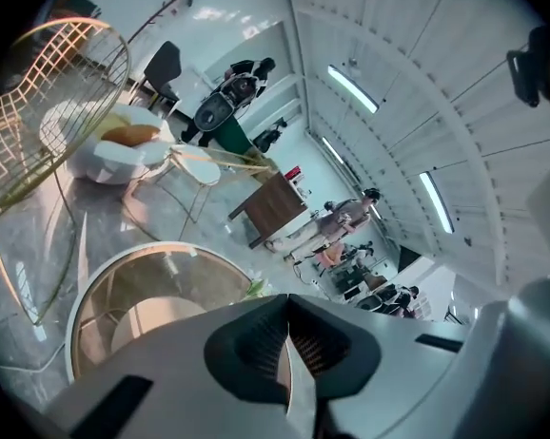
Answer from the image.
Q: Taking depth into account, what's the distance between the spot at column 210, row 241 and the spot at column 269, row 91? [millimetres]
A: 4200 mm
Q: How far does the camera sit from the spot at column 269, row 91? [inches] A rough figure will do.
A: 126 in
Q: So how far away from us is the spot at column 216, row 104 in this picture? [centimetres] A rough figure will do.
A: 143 cm
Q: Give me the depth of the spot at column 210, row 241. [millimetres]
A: 1121 mm
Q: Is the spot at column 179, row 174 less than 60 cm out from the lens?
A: no
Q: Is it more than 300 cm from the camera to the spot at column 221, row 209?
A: no
